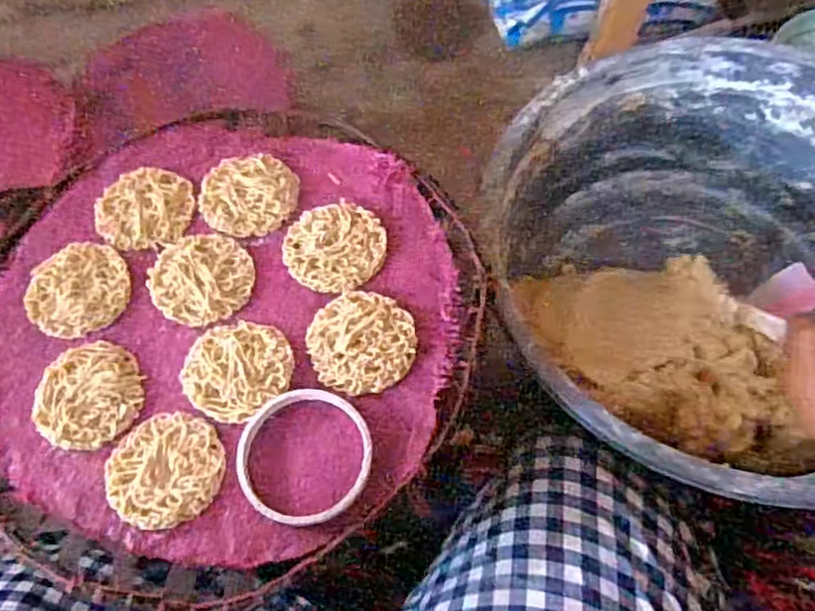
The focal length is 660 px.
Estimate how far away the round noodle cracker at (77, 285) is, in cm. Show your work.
Edges: (24, 292), (131, 292)
Actual span ≈ 8.1 cm
Span in the image = 131 − 24 = 107 px
Depth = focal length × actual span ÷ span in the image = 660 × 8.1 ÷ 107 = 50.0 cm
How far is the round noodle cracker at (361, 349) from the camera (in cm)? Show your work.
Edges: (304, 341), (418, 341)
Actual span ≈ 8.1 cm
Span in the image = 418 − 304 = 114 px
Depth = focal length × actual span ÷ span in the image = 660 × 8.1 ÷ 114 = 46.9 cm
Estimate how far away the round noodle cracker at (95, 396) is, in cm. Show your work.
Edges: (33, 396), (144, 396)
Actual span ≈ 7.9 cm
Span in the image = 144 − 33 = 111 px
Depth = focal length × actual span ÷ span in the image = 660 × 7.9 ÷ 111 = 47.0 cm
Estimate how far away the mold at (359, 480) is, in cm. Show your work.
Edges: (303, 388), (303, 527)
Actual span ≈ 9.2 cm
Span in the image = 527 − 388 = 139 px
Depth = focal length × actual span ÷ span in the image = 660 × 9.2 ÷ 139 = 43.7 cm
